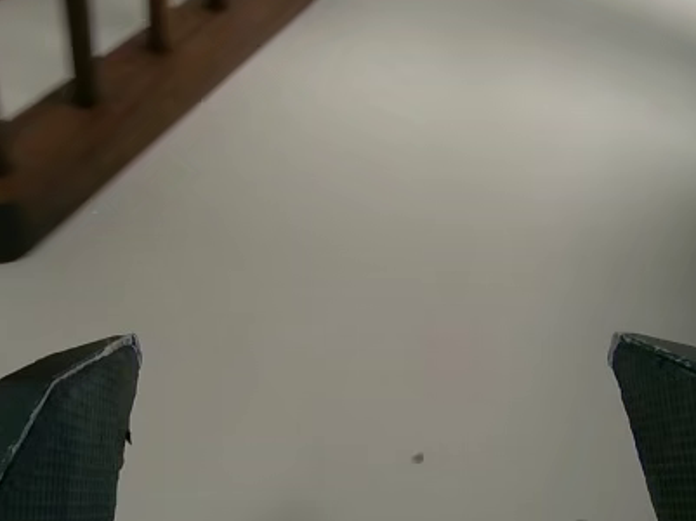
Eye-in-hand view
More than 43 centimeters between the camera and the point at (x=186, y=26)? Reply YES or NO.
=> NO.
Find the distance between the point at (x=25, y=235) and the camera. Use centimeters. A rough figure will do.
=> 17 centimeters or so.
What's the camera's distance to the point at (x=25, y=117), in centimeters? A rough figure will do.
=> Depth: 19 centimeters.
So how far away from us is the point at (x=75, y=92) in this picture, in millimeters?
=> It's roughly 198 millimeters from the lens.
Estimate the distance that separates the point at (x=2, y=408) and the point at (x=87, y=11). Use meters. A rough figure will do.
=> 0.15 meters
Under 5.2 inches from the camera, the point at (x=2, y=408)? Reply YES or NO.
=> YES.
